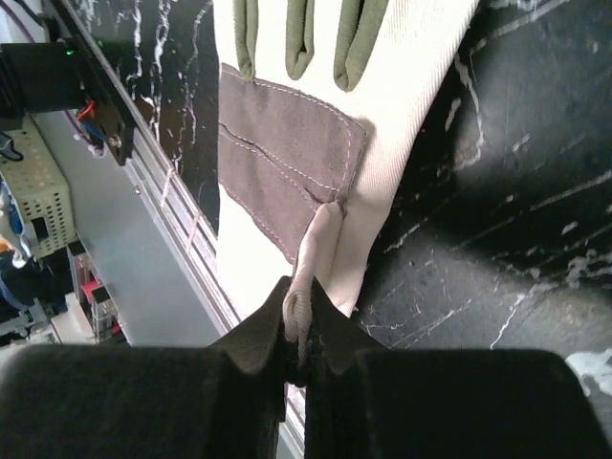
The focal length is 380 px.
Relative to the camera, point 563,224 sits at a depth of five inches.
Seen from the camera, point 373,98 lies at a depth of five inches.
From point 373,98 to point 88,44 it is fourteen inches.
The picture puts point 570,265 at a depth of five inches.
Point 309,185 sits seven inches from the camera.
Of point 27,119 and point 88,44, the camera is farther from point 27,119.
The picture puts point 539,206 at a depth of five inches.
